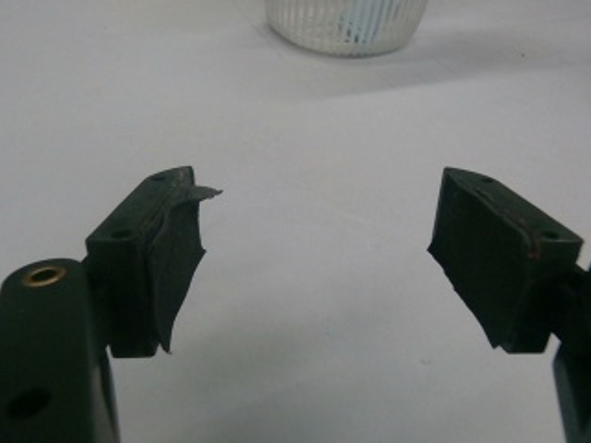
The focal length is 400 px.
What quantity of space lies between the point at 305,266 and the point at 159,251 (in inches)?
3.85

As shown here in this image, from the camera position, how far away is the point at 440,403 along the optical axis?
139 mm

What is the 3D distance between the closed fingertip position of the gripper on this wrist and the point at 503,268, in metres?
0.05

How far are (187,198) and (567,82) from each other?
0.35 meters

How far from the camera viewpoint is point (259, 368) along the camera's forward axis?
0.462 ft

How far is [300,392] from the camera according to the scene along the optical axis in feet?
0.45

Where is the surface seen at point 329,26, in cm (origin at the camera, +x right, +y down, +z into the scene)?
(2.4, -13.9, 28.5)

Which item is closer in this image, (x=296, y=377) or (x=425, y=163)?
(x=296, y=377)

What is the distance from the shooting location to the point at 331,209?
196 mm

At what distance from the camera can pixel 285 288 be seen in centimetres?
16.4

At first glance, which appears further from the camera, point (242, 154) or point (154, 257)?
point (242, 154)

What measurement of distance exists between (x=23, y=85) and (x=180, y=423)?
8.71 inches

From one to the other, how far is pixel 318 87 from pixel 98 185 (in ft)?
0.51

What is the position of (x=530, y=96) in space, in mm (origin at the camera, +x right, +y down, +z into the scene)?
(175, -93, 295)

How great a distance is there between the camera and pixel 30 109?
0.22 meters

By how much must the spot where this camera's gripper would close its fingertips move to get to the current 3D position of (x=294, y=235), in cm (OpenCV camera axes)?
(-0.6, 1.1, 7.5)

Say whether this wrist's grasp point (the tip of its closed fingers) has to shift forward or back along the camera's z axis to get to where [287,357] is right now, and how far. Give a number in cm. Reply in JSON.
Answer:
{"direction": "forward", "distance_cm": 3.7}

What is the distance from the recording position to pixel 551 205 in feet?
0.71

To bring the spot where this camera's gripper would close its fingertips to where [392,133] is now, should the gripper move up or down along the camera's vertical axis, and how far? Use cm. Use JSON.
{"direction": "up", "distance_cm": 4.9}

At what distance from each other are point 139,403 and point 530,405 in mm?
136

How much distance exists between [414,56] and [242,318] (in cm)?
26.3

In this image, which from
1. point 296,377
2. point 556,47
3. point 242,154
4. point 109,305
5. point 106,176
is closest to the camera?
point 109,305

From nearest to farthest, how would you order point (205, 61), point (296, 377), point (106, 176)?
point (296, 377) → point (106, 176) → point (205, 61)

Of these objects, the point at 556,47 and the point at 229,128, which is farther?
the point at 556,47

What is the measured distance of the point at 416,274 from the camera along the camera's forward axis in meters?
0.17

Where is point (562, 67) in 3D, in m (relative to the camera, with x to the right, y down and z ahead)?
(0.227, -0.131, 0.337)

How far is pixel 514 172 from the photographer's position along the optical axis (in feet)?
0.76
